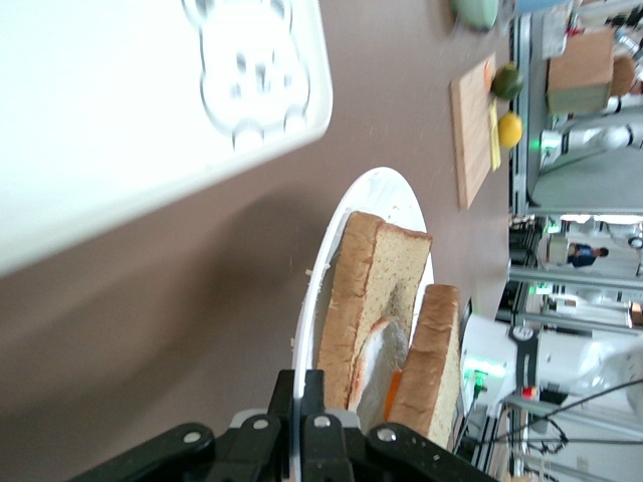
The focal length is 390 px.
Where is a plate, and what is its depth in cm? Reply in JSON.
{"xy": [380, 193], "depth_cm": 23.7}
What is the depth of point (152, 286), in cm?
20.6
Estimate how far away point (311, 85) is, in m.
0.319
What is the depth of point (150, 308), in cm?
20.5
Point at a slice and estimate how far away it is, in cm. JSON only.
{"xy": [383, 255], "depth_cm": 20.1}
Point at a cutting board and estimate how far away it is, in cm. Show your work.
Pixel: (472, 100)
Opposite edges: (472, 68), (472, 201)
Size in pixels = 201 − 68 = 133 px
True size ≈ 25.6 cm
Depth = focal length × true size / size in pixels = 390 × 25.6 / 133 = 75.1 cm
